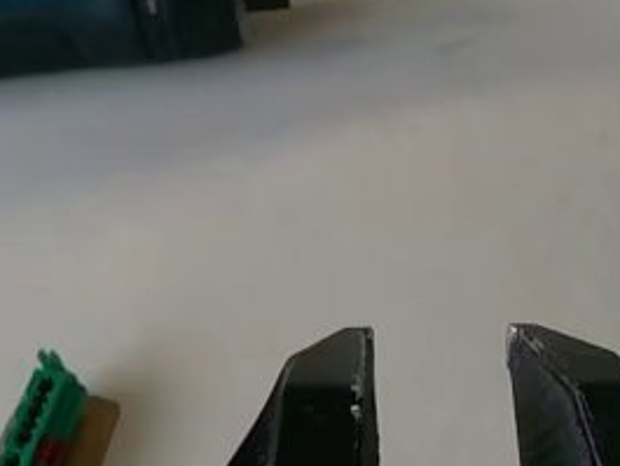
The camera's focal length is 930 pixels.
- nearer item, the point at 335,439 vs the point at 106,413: The point at 335,439.
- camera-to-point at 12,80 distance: 0.326 meters.
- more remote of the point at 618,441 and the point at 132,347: The point at 132,347.
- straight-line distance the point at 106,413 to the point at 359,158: 0.110 meters.
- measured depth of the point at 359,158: 0.286 meters.
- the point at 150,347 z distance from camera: 0.246 meters.
